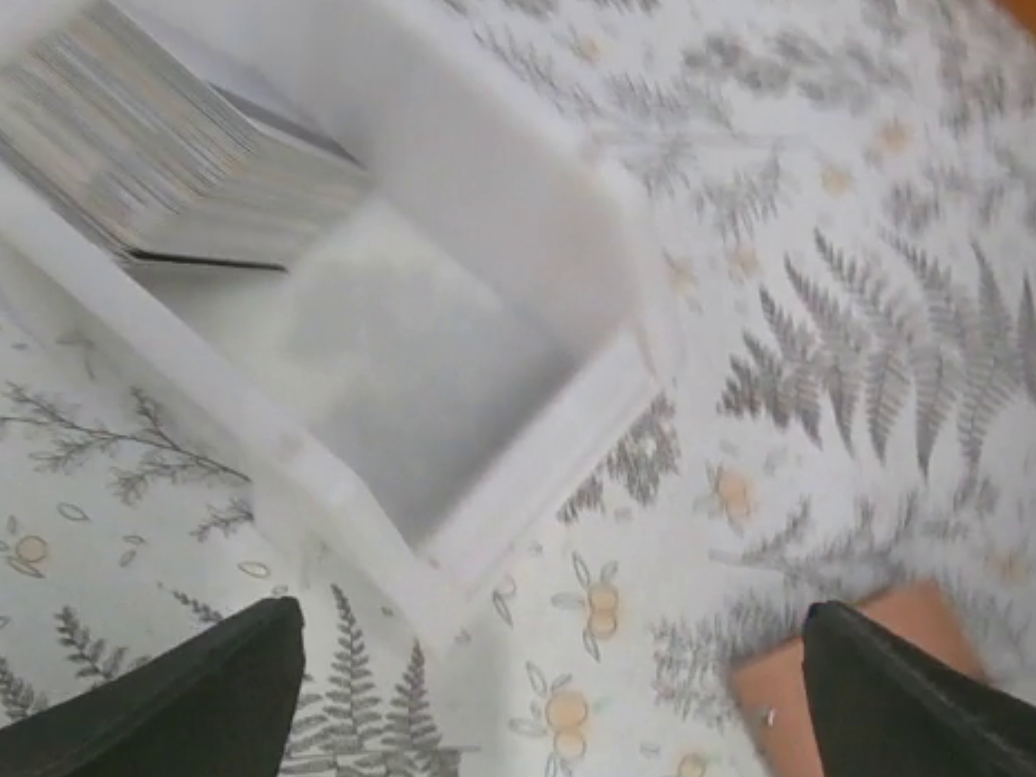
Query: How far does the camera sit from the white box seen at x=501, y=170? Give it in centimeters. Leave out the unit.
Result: 26.7
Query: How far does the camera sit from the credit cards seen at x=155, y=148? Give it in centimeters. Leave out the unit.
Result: 22.7
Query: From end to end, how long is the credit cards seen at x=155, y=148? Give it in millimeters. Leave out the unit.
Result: 92
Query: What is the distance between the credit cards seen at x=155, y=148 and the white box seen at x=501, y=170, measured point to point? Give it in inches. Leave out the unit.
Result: 3.5
